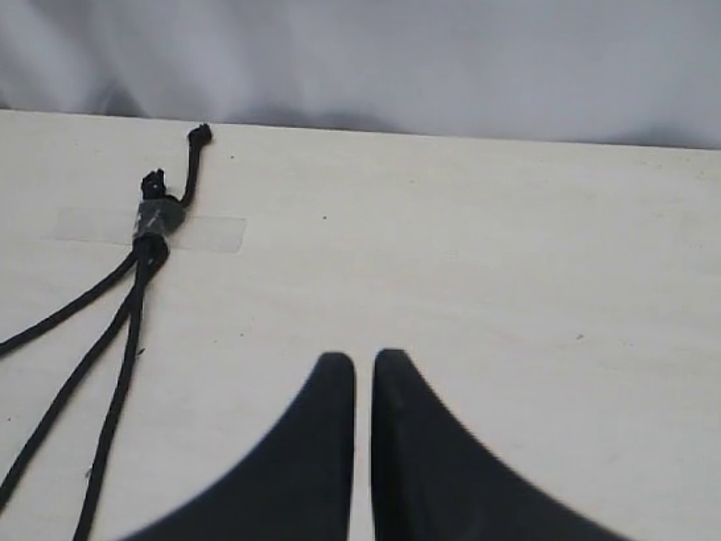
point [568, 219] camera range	0.438 m
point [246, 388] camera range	0.378 m
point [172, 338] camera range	0.402 m
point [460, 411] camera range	0.360 m
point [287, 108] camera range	0.512 m
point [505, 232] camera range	0.434 m
